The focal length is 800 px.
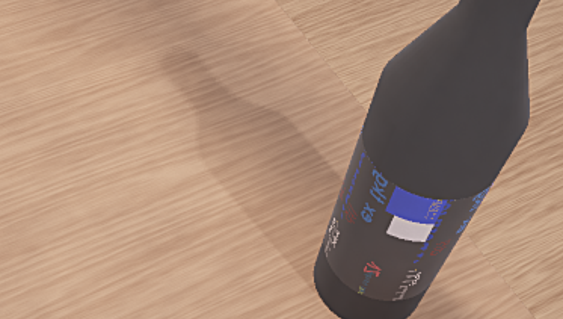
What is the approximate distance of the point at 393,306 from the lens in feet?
1.687

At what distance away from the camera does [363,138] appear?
17.29 inches

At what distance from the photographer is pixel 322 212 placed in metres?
0.591

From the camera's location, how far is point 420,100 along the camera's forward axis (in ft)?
1.277

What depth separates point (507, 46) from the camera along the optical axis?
369 mm

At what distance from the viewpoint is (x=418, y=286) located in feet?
1.643

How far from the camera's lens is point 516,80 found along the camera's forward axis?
383mm

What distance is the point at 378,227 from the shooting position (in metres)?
0.454

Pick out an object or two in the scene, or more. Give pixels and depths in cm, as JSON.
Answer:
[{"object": "bottle", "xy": [446, 117], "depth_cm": 38.6}]
